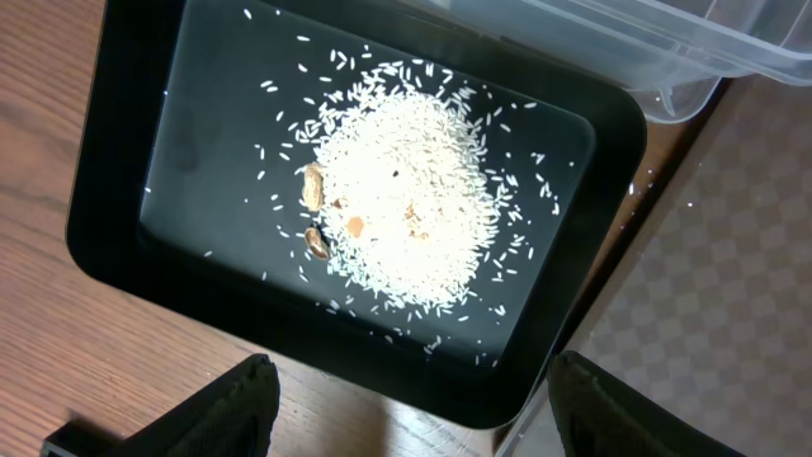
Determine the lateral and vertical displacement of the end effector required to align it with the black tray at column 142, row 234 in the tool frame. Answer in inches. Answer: left by 6.9in, down by 1.9in
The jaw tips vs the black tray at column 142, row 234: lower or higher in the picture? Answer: lower
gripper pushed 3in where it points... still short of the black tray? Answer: yes
